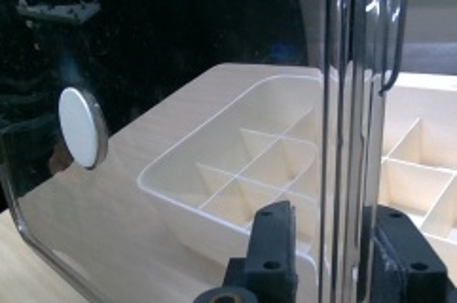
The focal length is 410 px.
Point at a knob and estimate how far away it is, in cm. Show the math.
Position in the image: (82, 127)
Endpoints: (73, 87), (93, 166)
Size in the image = √((93 - 73)² + (166 - 87)²) = 81 px
Physical size ≈ 4.1 cm
Distance from the camera = focal length × physical size / size in the image = 410 × 4.1 / 81 = 20.8 cm
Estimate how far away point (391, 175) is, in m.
0.332
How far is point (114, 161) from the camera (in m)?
0.202
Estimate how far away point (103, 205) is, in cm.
21.8
